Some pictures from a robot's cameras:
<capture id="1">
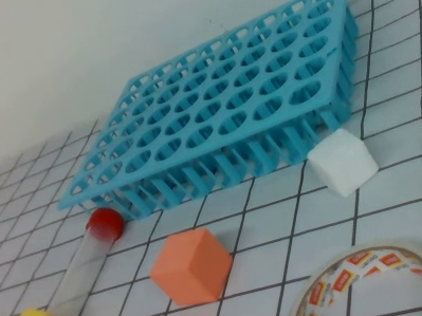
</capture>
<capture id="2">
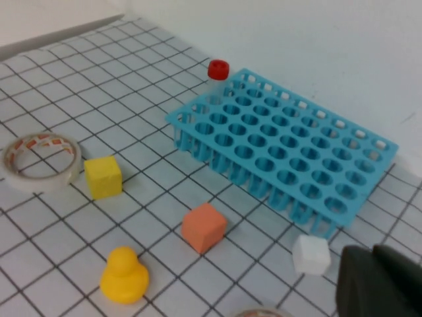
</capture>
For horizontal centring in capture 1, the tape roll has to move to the left.
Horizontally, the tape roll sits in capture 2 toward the left.
